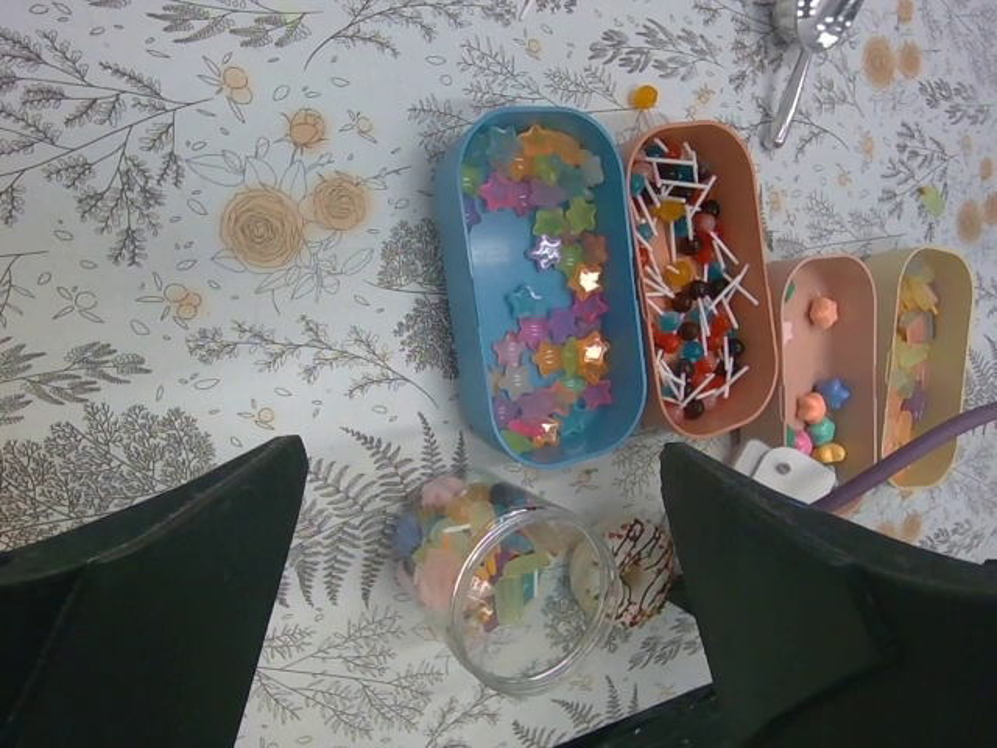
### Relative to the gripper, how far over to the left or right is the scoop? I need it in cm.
right by 23.0

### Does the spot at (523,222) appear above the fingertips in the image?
yes

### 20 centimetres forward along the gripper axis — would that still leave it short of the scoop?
yes

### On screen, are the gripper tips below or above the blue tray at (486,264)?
below

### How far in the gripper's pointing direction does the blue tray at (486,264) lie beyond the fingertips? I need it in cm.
19.2

